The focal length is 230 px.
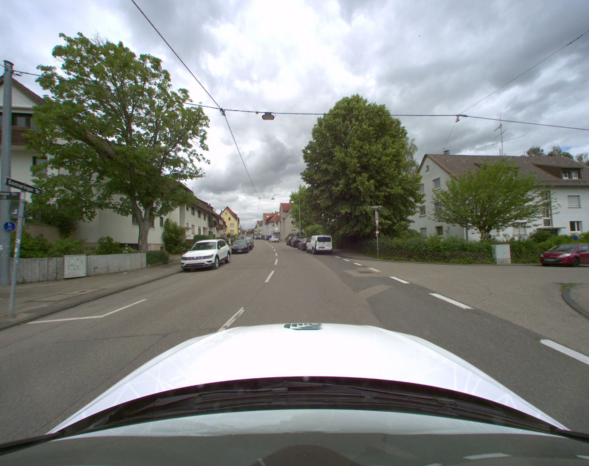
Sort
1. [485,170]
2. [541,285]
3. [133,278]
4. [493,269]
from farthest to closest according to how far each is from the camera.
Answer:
[485,170], [493,269], [133,278], [541,285]

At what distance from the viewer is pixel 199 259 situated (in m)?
12.3

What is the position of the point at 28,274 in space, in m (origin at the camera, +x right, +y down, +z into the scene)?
(-11.79, 1.82, 10.59)

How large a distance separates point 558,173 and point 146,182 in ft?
132

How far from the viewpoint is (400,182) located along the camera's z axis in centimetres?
2063

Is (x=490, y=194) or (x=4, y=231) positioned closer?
(x=4, y=231)

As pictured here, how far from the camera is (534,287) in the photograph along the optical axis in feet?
23.8

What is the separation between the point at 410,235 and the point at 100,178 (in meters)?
23.0

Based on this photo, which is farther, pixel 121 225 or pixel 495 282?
pixel 121 225

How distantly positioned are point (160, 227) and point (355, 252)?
2048cm

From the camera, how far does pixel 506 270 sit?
1167cm

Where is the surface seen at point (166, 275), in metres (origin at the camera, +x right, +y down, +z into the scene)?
(-6.21, 2.07, 11.47)

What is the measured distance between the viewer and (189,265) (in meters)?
12.3

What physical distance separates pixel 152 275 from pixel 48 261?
438 cm

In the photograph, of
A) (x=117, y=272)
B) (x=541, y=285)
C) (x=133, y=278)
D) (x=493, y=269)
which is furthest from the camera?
(x=117, y=272)

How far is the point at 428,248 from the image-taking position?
55.1 feet

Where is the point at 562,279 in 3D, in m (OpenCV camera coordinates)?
(10.72, 1.85, 9.02)

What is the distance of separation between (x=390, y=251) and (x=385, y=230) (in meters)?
5.12

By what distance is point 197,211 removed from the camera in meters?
38.0

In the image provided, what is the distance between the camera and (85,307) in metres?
6.41

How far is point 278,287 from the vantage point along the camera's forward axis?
7350mm

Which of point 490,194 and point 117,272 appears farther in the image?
point 490,194

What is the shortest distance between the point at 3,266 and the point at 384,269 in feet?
57.0
